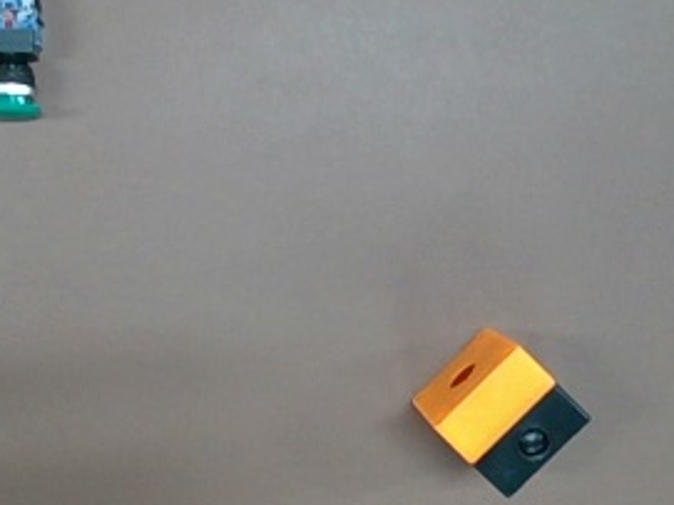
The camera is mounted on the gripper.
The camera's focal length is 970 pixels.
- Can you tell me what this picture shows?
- An orange and black block-like object lies on a plain grey-brown surface, with part of another item with a green end showing at the top left edge.
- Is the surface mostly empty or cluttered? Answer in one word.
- Empty
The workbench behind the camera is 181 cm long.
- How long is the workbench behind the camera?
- 181 cm long
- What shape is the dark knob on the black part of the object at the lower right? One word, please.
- Round
- Distance of the orange cube at pixel (498,409) from camera < 150 cm?
- yep
